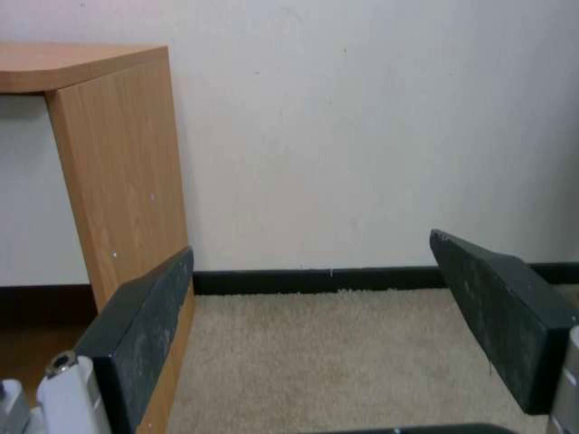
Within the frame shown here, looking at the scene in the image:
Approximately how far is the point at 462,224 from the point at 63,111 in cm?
90.3

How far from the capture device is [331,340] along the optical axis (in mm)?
681

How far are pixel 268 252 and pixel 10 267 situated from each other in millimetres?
532

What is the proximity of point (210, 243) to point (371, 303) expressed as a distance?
1.450 ft

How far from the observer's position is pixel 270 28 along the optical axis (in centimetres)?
59.7

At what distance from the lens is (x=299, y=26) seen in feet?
1.98

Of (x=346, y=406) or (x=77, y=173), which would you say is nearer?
(x=77, y=173)

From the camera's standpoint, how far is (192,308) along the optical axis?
0.70 meters

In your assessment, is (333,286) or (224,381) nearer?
(224,381)

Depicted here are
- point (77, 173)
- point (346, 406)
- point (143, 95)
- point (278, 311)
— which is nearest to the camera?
point (77, 173)

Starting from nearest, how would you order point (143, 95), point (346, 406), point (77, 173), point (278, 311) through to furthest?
1. point (77, 173)
2. point (143, 95)
3. point (346, 406)
4. point (278, 311)

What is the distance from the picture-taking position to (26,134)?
270 mm

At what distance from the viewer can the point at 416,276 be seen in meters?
0.85

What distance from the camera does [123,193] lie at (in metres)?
0.38

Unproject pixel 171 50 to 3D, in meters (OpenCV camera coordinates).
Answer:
(-0.239, -0.250, 0.587)

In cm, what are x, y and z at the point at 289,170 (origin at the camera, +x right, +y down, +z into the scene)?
(-0.4, -8.4, 71.3)

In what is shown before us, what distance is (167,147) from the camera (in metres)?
0.55

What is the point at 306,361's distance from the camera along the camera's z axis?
24.95 inches

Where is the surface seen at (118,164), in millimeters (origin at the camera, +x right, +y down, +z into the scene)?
(-215, -49, 365)

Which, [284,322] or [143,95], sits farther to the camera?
[284,322]

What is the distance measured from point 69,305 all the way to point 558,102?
1.19 meters

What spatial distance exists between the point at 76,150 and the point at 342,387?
1.769ft

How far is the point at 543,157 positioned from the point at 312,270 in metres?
0.66
